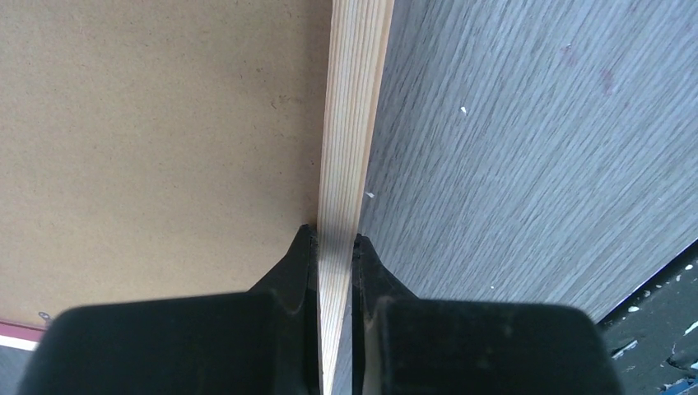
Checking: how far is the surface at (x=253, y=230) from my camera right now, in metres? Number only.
0.159
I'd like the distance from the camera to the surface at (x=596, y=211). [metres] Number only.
0.138
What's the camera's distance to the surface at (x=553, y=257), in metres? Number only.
0.154
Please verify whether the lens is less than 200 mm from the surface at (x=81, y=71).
yes
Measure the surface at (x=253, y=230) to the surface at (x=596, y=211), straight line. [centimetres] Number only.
14.2
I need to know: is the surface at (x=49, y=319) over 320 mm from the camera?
no
